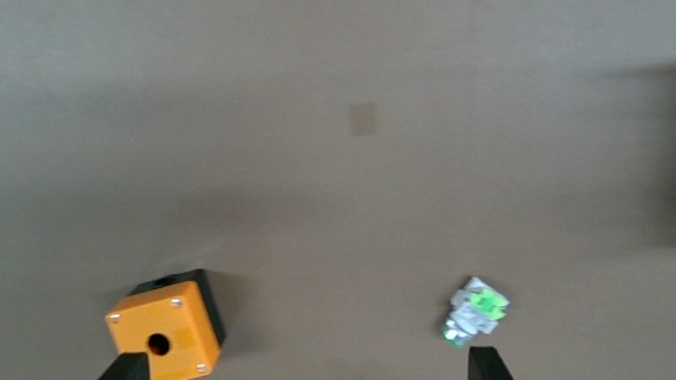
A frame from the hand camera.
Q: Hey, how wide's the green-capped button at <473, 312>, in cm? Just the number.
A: 4.7
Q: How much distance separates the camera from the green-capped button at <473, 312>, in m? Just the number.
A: 0.490
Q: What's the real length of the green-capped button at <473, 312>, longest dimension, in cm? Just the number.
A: 6.8
